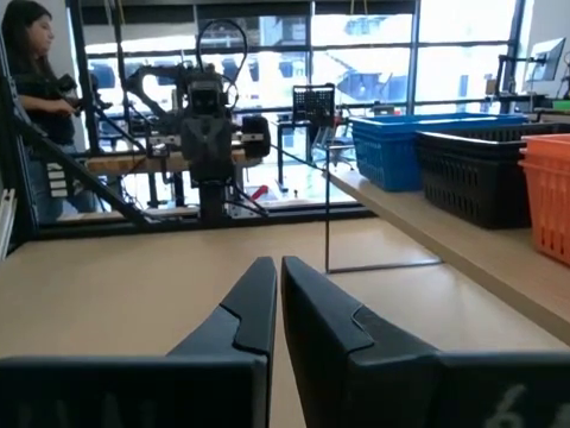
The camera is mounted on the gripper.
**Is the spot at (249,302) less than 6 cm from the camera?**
no

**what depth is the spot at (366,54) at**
Its depth is about 373.1 cm.

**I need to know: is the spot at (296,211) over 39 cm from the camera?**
yes

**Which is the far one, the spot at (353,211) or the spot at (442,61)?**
It's the spot at (442,61).

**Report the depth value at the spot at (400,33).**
Looks like 376.2 cm.

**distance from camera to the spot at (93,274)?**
Maybe 52.8 cm.

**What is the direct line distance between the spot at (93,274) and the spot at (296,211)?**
Best guess: 39.1 cm.

